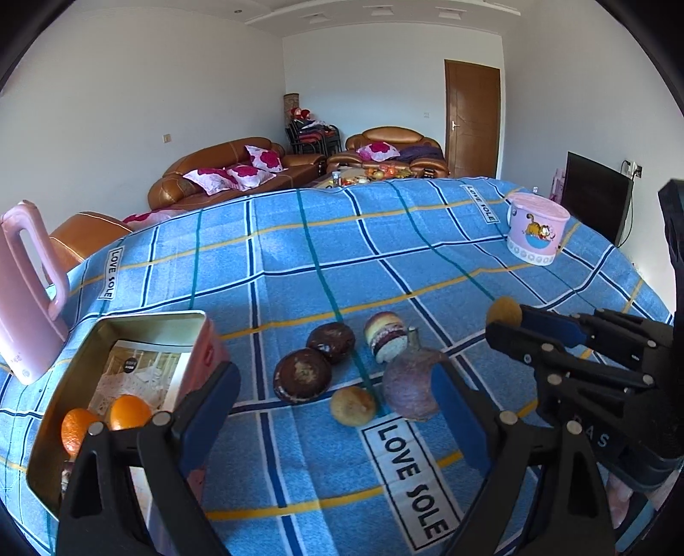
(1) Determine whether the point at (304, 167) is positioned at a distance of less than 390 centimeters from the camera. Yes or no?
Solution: yes
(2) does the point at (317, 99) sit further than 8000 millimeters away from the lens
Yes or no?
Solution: no
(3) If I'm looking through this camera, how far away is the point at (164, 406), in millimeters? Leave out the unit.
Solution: 162
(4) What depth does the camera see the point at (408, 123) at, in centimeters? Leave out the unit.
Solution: 326.6
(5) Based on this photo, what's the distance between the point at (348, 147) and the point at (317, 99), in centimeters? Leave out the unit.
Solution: 112.8
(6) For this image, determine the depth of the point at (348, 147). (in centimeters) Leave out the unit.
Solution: 335.5
